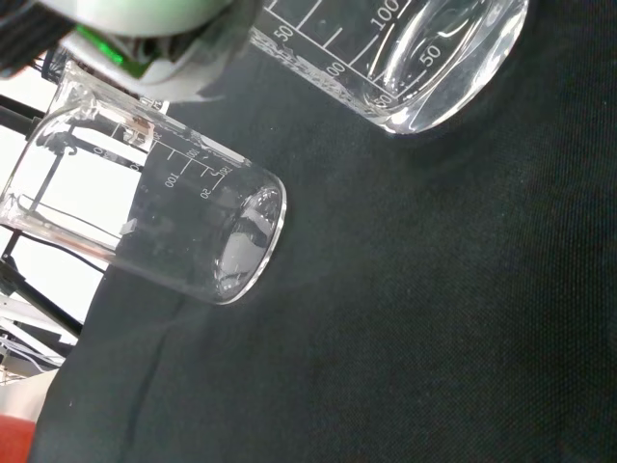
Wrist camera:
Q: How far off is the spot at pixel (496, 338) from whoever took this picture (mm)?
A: ~127 millimetres.
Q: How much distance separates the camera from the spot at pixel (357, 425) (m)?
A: ~0.153 metres.
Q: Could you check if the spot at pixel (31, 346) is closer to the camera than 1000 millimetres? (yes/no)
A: No.
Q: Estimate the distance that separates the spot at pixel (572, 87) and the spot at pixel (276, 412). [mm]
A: ~126 millimetres.
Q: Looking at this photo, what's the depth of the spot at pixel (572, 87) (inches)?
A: ~5.5 inches.
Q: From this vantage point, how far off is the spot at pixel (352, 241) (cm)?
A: ~19.3 centimetres.
